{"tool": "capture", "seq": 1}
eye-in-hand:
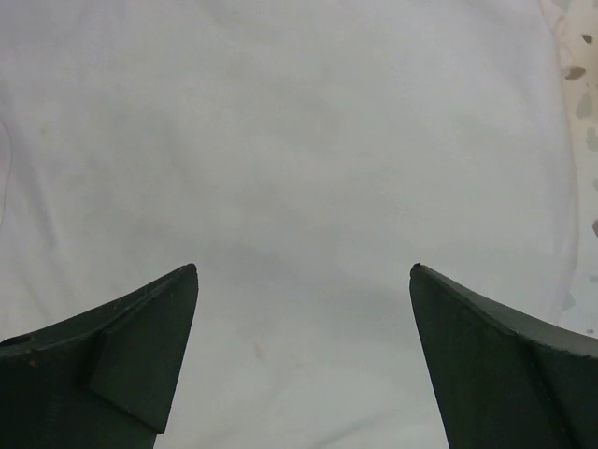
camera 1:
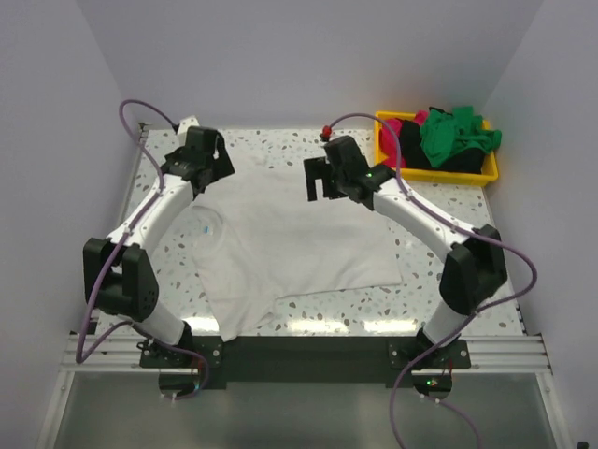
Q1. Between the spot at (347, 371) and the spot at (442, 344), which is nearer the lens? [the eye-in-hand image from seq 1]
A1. The spot at (442, 344) is nearer the lens.

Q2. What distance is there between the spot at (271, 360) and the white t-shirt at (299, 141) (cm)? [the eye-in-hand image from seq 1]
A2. Around 19.2 centimetres, point to point.

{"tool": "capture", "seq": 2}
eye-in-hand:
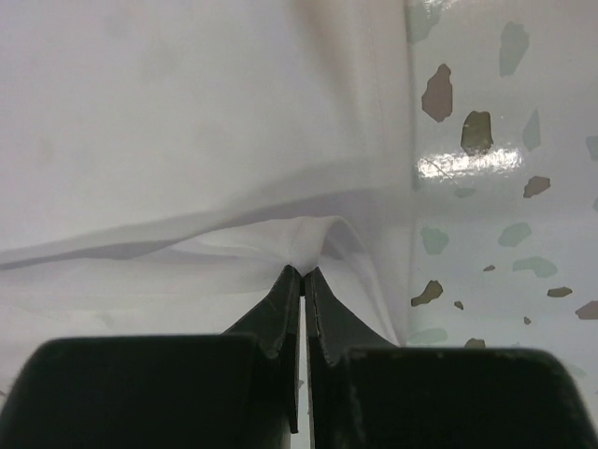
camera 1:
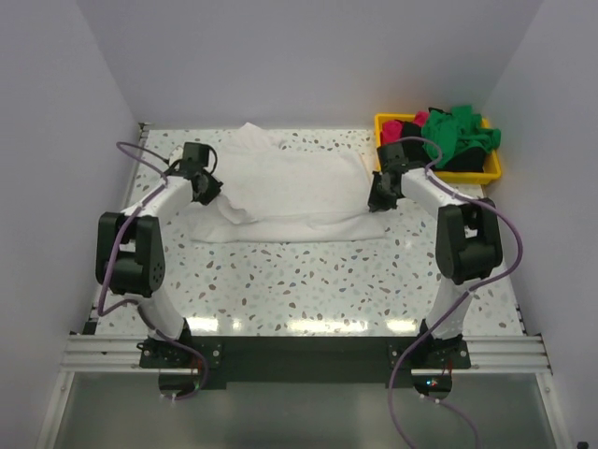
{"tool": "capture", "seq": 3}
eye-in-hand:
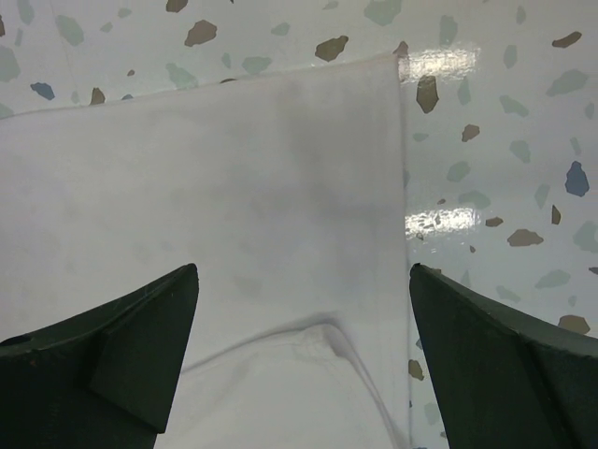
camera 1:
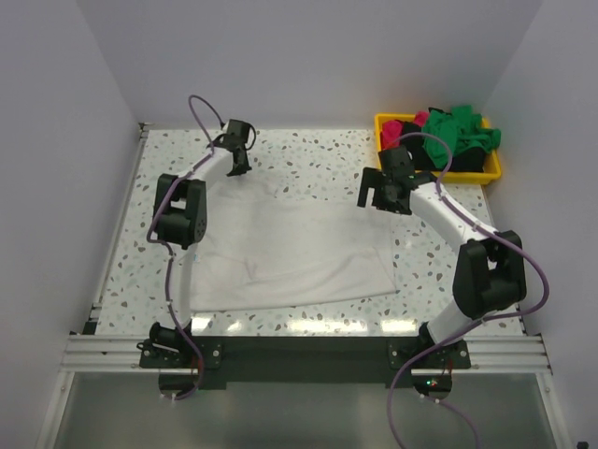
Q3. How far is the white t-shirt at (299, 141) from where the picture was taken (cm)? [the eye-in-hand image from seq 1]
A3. Its depth is about 30.4 centimetres.

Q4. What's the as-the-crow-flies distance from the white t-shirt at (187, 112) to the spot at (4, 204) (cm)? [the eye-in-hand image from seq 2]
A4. That's roughly 13.1 centimetres.

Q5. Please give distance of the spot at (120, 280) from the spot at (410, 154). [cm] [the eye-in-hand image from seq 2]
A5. It comes to 17.9 centimetres.

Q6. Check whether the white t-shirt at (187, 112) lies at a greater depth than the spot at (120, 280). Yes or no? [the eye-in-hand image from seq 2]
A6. no

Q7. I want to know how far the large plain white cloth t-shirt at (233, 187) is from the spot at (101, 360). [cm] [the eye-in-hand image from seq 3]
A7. About 16.9 centimetres.

